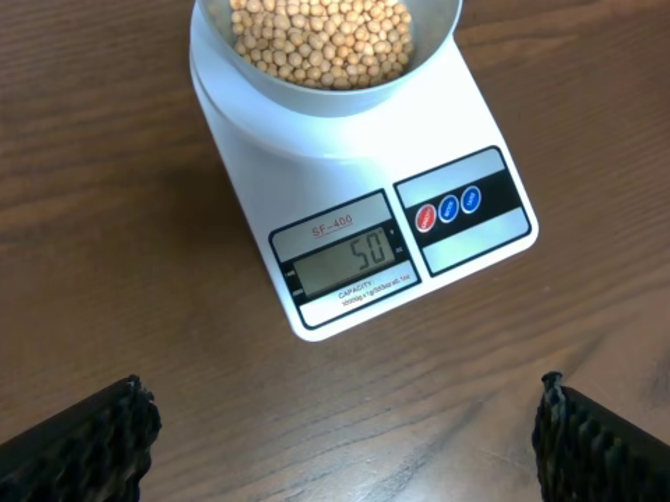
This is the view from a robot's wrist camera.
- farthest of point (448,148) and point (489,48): Point (489,48)
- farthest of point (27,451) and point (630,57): Point (630,57)
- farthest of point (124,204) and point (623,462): Point (124,204)
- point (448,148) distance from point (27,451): 234 mm
